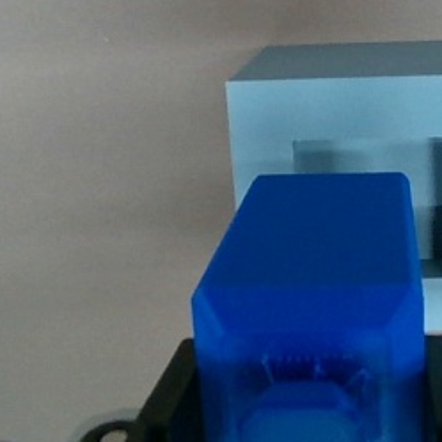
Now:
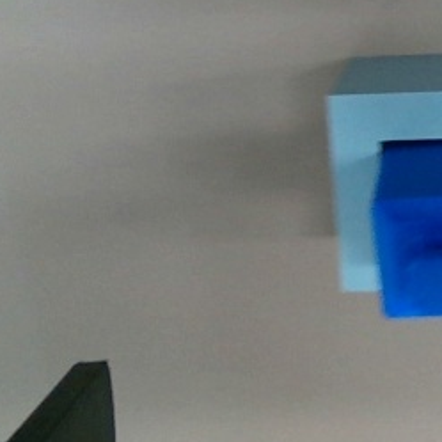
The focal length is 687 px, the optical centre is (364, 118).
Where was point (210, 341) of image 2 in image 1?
[99, 391]
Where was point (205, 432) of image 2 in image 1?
out of view
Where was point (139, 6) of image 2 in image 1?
out of view
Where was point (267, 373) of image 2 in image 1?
hidden
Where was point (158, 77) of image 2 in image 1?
[32, 67]
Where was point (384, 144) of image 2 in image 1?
[296, 148]
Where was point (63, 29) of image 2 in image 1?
out of view
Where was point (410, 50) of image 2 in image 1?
[340, 38]
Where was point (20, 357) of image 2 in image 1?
out of view
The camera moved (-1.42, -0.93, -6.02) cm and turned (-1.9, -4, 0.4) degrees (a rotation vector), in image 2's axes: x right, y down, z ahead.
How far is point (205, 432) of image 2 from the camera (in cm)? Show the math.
Same point in image 1: out of view, so can't triangulate
Depth by eye: about 43.0 cm
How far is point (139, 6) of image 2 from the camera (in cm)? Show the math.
Same point in image 1: out of view, so can't triangulate
Depth by eye: about 35.5 cm
